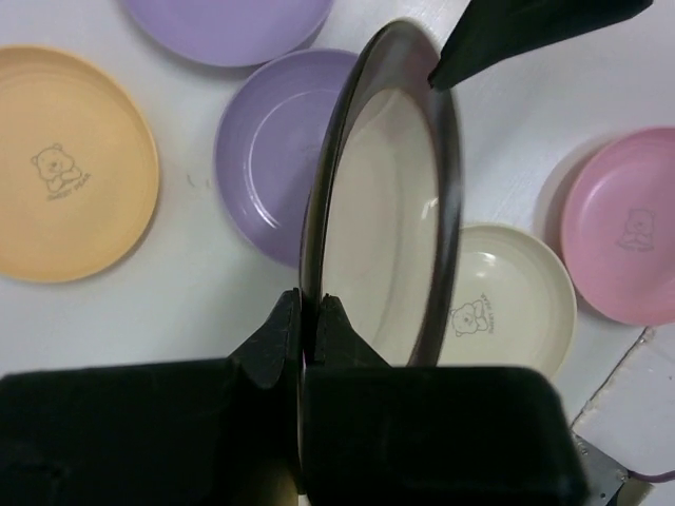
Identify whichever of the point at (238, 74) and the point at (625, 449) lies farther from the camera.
point at (625, 449)
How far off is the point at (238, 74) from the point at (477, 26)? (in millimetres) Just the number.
282
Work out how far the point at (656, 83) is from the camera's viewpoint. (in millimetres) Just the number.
413
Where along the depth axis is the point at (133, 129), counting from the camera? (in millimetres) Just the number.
369
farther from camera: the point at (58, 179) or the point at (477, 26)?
point at (58, 179)
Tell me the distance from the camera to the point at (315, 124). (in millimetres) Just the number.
389
